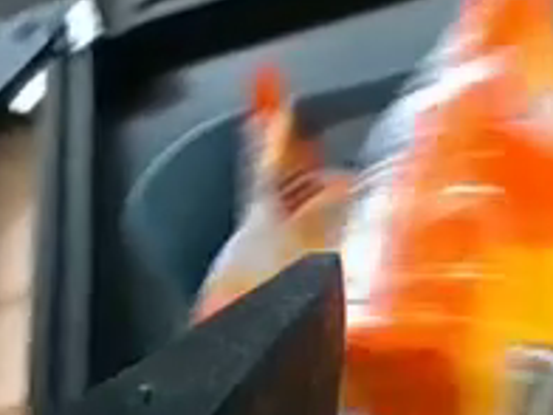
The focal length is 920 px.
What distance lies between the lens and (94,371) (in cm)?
31.8

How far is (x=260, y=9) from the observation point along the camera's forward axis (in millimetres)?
385

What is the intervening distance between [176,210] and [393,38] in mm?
144

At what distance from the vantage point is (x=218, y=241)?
0.841ft

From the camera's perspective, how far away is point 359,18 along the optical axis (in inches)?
14.60

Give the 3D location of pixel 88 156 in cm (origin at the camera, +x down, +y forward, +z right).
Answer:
(-2.0, 35.8, -6.7)

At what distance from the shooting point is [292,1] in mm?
382

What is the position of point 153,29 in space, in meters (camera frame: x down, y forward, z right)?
(-0.073, 0.388, -0.049)

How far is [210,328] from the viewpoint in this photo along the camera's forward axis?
0.088 m

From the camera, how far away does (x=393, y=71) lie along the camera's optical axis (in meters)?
0.350

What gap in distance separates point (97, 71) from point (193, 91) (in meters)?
0.038

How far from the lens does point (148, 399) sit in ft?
0.242

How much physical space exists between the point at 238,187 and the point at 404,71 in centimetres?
11.7

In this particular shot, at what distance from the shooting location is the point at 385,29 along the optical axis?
0.364 meters

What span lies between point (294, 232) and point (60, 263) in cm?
15.5

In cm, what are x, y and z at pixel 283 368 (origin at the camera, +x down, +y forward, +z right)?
(1.4, 8.4, 0.1)
